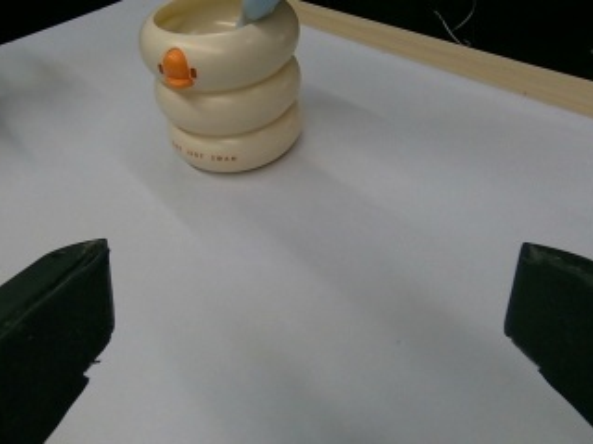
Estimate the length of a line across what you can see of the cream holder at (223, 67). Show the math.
Real size ≈ 9.4 cm
Edge pixels: (155, 87), (298, 83)
Size in pixels = sqrt((298 - 155)^2 + (87 - 83)^2) = 143 px
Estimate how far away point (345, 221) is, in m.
0.252
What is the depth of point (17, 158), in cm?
34.2
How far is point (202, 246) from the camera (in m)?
0.252
